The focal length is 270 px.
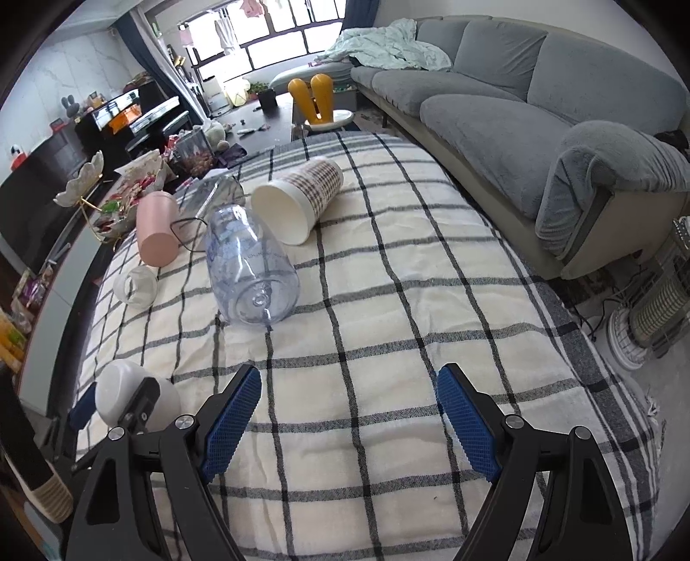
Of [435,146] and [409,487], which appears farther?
[435,146]

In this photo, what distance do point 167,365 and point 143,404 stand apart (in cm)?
9.3

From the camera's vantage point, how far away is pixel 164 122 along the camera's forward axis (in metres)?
1.736

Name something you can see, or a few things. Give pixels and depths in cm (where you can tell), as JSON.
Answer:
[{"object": "plaid paper cup", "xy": [298, 197], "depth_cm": 22.7}, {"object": "grey sofa", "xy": [517, 86]}]

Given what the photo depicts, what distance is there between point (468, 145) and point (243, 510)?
0.878m

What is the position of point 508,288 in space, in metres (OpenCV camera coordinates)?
(0.139, -0.007, 0.202)

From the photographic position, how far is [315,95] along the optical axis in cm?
97.4

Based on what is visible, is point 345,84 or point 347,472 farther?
point 345,84

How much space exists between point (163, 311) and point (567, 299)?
100.8cm

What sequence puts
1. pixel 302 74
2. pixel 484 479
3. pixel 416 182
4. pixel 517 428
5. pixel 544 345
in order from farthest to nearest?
pixel 302 74
pixel 416 182
pixel 544 345
pixel 484 479
pixel 517 428

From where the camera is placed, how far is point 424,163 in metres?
0.323

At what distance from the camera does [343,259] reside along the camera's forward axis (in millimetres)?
250

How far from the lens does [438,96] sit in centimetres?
75.7

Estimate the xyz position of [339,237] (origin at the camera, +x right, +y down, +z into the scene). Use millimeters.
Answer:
(-10, -60, 266)

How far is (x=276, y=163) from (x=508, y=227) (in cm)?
60.2

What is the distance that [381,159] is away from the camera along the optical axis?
34.2cm

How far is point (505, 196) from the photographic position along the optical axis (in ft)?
1.828

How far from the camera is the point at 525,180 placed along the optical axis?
1.502 ft
